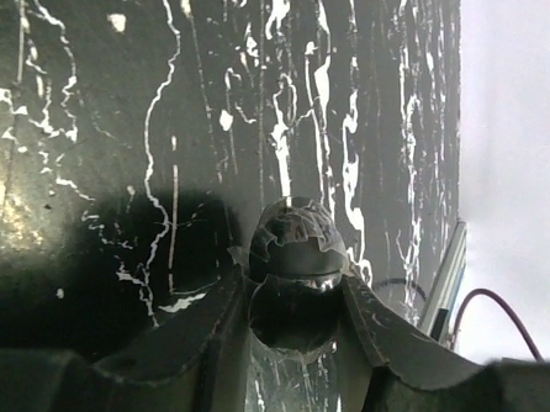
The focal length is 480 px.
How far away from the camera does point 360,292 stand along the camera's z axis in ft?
0.381

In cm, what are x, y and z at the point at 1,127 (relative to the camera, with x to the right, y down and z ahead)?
(-5.1, -1.5, 9.3)

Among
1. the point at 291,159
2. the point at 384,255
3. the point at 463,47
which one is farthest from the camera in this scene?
the point at 463,47

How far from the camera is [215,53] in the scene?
14.9 centimetres

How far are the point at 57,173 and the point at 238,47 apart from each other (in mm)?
80

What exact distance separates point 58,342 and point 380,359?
71mm

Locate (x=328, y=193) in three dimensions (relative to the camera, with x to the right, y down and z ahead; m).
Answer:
(0.027, -0.006, 0.236)

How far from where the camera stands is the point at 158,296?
0.133m

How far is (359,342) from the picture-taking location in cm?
8.8

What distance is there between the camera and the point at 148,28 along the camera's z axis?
0.408ft

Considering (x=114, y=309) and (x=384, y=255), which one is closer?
(x=114, y=309)

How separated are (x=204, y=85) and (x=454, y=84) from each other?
1.562 ft

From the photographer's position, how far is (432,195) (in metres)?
0.472

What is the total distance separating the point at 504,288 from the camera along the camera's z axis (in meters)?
0.739

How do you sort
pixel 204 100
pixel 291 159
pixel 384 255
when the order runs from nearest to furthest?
1. pixel 204 100
2. pixel 291 159
3. pixel 384 255

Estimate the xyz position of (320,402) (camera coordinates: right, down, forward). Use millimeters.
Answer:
(23, 101, 244)

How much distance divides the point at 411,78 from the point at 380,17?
88 mm

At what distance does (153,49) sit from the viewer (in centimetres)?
12.6

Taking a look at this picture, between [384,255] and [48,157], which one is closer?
[48,157]

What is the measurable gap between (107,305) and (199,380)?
0.064 meters

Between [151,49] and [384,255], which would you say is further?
[384,255]

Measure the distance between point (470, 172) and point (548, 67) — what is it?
0.170 m

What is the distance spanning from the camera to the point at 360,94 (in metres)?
0.268
